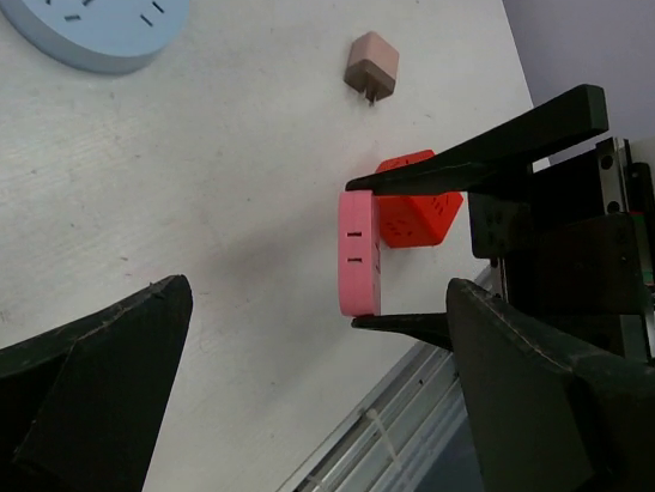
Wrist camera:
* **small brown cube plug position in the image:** (373,64)
